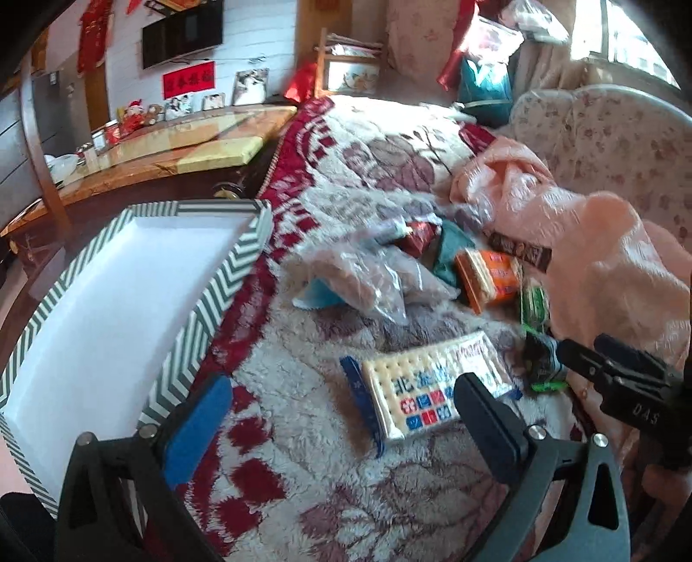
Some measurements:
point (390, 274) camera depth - 0.180 m
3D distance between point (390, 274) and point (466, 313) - 0.095 m
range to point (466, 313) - 0.222 m
